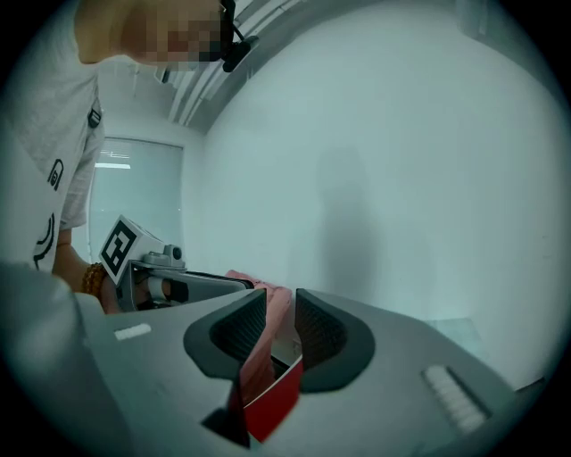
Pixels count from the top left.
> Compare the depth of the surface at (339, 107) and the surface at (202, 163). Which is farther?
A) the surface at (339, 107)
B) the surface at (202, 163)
B
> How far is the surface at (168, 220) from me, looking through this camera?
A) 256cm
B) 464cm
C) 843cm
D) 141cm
D
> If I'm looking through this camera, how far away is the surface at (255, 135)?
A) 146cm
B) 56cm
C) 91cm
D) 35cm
C
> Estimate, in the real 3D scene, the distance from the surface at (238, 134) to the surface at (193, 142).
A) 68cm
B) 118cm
B
